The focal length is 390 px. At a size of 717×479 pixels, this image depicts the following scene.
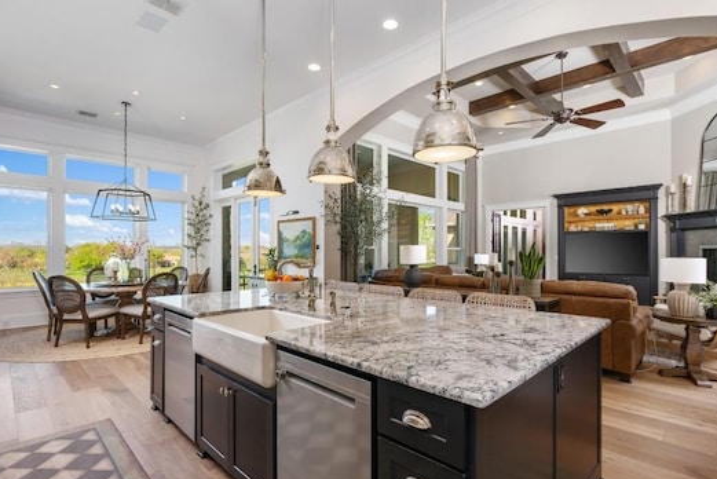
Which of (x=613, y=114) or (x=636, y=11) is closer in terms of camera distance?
(x=636, y=11)

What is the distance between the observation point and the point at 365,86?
191 inches

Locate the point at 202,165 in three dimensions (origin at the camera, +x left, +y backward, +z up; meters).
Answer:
(3.34, -8.53, 1.58)

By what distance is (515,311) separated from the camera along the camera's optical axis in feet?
7.88

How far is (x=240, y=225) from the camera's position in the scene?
7.76m

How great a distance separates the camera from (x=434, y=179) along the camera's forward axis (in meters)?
8.12

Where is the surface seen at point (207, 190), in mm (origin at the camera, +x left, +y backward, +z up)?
(3196, -8364, 1030)

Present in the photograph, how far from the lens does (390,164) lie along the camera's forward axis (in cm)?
709

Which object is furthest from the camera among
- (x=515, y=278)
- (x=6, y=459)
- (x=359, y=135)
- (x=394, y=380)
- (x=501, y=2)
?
(x=359, y=135)

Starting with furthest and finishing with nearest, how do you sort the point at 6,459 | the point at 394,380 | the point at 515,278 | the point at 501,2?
the point at 515,278 → the point at 501,2 → the point at 6,459 → the point at 394,380

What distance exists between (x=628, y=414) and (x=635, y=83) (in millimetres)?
5122

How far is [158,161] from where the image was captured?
26.1ft

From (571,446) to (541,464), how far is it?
0.40 metres

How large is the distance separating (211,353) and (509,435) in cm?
160

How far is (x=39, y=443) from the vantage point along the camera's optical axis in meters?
2.63

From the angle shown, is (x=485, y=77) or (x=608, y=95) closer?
(x=485, y=77)

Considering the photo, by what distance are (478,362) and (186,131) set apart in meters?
7.49

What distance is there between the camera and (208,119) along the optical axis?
6.73m

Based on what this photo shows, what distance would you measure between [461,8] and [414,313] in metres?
2.89

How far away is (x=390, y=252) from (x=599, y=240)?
4.12m

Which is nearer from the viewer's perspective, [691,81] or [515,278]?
[515,278]

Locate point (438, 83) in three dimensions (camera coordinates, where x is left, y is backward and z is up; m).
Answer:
(-0.41, -1.98, 0.80)

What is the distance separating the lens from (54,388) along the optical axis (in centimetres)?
365
